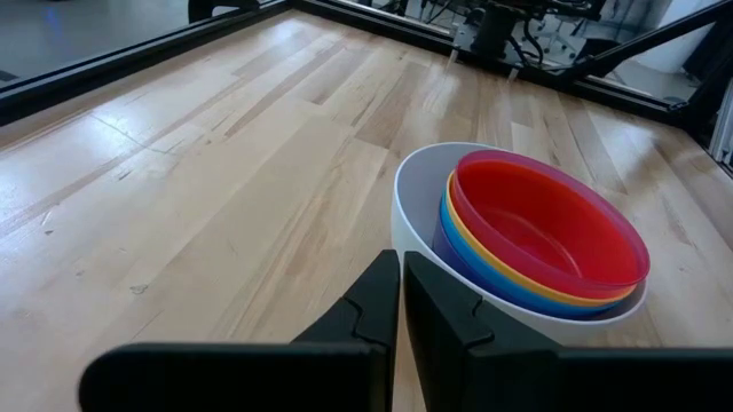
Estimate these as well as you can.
### Say the depth of pixel (x=276, y=126).
365 millimeters

### how far pixel (x=432, y=87) from pixel (x=77, y=390)
506 millimeters

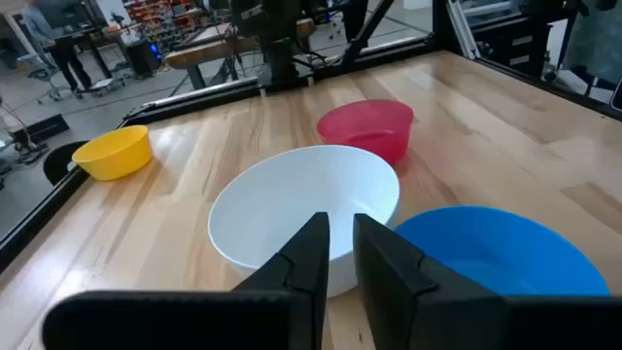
### Say the depth of pixel (x=504, y=272).
227 millimeters

### how far pixel (x=25, y=69) from pixel (x=15, y=163)
1342 millimeters

